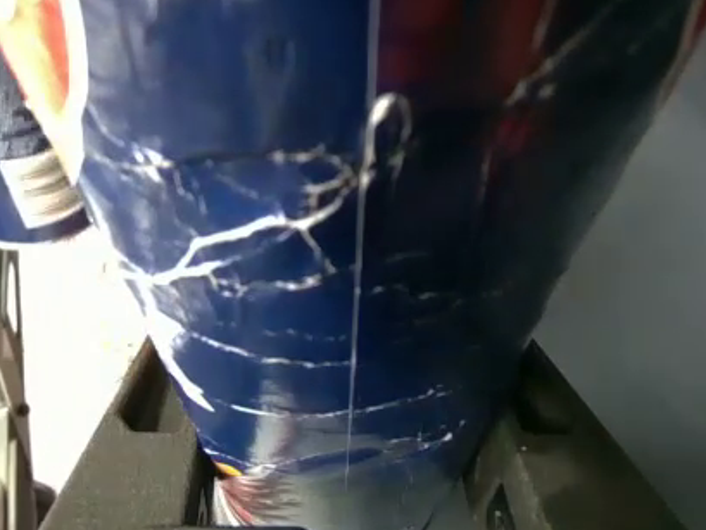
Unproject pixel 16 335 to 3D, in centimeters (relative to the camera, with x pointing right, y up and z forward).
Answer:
(-26.3, -5.5, 41.9)

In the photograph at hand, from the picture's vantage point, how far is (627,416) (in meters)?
0.233

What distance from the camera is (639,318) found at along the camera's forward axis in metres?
0.259

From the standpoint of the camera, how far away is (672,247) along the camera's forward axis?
281 millimetres

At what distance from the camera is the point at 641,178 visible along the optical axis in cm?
31.1

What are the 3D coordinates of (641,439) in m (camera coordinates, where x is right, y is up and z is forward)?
(0.108, -0.066, 0.228)

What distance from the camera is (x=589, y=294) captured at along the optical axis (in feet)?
0.880

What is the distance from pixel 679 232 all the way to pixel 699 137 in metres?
0.073

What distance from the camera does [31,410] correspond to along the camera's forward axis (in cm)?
40.4

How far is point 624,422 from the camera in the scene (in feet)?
0.760

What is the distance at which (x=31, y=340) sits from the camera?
0.431 meters

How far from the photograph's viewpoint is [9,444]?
36.0 centimetres

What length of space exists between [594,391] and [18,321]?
1.338ft

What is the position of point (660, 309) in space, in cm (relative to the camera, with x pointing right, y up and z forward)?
(13.1, -1.9, 26.1)
